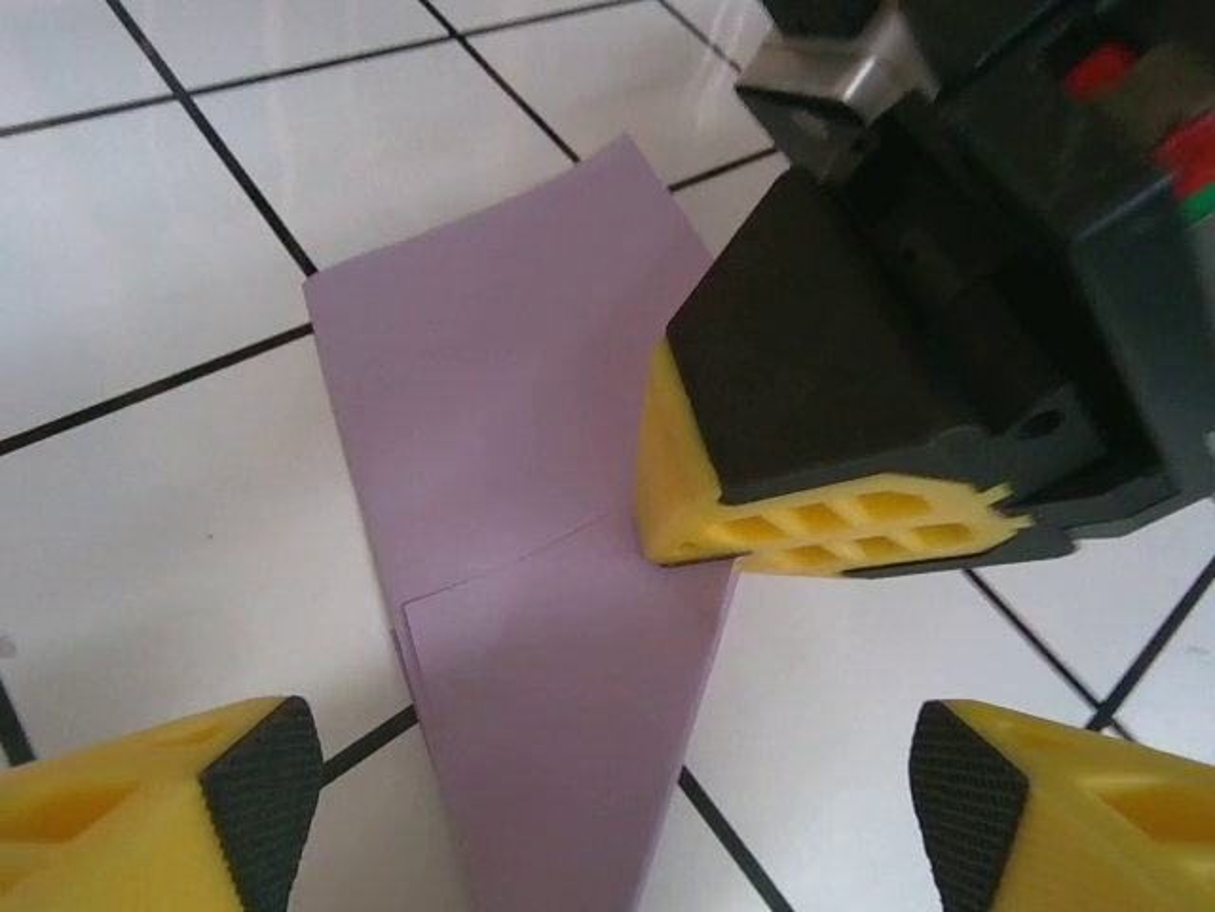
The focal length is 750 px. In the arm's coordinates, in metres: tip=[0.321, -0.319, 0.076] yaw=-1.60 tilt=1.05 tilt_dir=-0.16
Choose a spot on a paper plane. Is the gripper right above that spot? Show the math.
Paper plane: at (515, 494)
Going straight down, the gripper lands at: (534, 814)
Offset right in the picture ≈ -0.009 m
Offset up in the picture ≈ 0.072 m
Picture right, in the arm's axes = (cos(yaw), sin(yaw)) = (cos(-1.60), sin(-1.60)) = (-0.029, -1.000)
Picture up, in the arm's axes = (-sin(yaw), cos(yaw)) = (1.000, -0.029)
Move = offset right * picture right + offset up * picture up = -0.009 * (-0.029, -1.000) + 0.072 * (1.000, -0.029) = (0.072, 0.007) m
New position = tip + move = (0.321, -0.319) + (0.072, 0.007) = (0.393, -0.312) m
Distance to move = sqrt(0.072^2 + 0.007^2) = 0.072 m
Lined up (within 0.02 m)? 0.072 >= 0.02, so no
